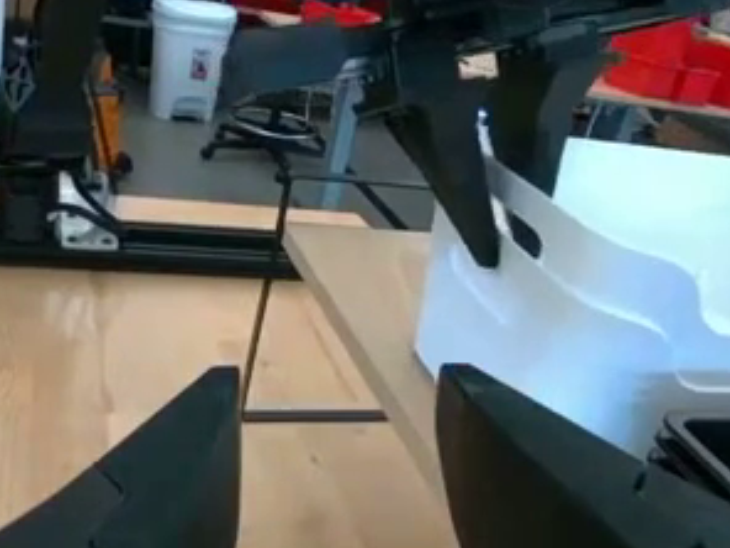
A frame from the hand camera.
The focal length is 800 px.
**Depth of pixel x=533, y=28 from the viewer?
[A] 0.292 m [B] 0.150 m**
A

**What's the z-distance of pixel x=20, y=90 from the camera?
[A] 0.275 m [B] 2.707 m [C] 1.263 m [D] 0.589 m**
D

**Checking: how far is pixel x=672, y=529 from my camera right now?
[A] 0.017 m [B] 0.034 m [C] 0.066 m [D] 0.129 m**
C

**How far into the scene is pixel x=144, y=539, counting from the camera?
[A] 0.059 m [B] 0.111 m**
A

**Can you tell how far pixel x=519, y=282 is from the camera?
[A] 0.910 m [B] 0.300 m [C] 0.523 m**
B

